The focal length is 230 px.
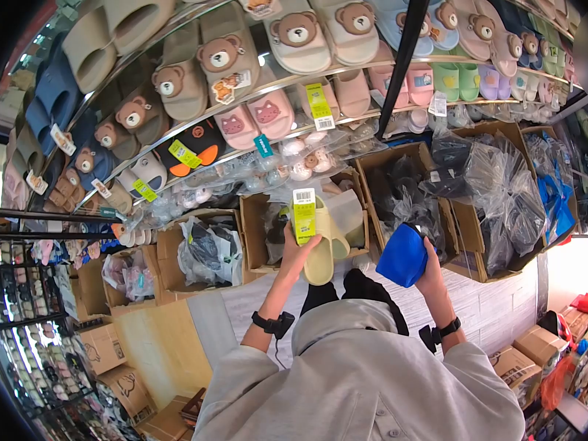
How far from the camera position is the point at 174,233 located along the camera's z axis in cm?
132.3

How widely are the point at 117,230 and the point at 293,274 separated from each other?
108.5cm

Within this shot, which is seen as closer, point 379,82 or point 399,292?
point 379,82

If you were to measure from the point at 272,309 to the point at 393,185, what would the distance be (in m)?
0.770

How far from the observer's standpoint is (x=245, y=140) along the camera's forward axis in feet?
2.183

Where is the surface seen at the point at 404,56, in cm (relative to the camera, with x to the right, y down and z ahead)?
(22.5, -34.8, 33.6)

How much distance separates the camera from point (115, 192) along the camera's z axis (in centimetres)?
71.3

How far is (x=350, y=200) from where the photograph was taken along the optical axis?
887mm

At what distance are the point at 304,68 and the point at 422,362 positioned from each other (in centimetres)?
57.2

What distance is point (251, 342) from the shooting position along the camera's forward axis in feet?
1.471

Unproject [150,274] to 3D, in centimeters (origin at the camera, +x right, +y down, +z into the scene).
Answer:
(-85.6, 31.0, 111.6)

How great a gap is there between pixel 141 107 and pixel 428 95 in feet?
2.694

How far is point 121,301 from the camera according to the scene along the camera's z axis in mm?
1259

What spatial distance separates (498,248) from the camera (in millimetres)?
614

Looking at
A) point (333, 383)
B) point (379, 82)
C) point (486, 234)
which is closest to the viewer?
point (333, 383)

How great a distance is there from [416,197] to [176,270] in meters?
1.431

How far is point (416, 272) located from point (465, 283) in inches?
55.59

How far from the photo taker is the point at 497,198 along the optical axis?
0.541m

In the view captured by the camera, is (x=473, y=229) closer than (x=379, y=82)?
No

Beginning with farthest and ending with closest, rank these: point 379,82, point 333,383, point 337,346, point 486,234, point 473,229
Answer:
point 473,229
point 486,234
point 379,82
point 337,346
point 333,383

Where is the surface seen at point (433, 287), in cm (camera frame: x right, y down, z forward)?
(31.2, 15.0, 42.2)

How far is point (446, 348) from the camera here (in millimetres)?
374
